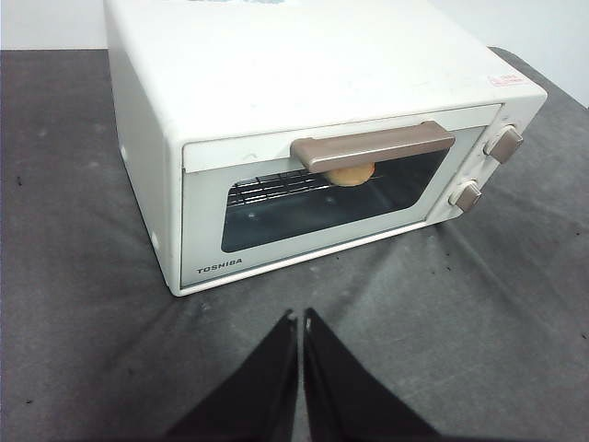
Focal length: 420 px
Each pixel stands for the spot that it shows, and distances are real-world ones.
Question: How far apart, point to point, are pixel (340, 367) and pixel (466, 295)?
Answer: 43.8 cm

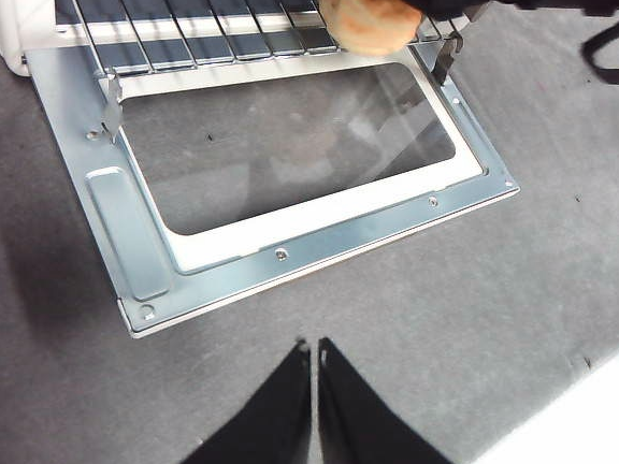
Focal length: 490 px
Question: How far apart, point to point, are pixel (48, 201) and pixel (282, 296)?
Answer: 14.1 cm

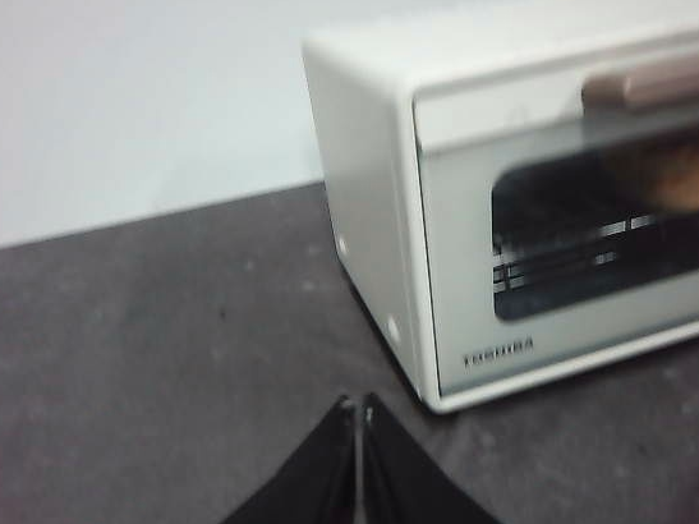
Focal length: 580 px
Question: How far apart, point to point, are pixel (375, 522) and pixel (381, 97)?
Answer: 18.8 cm

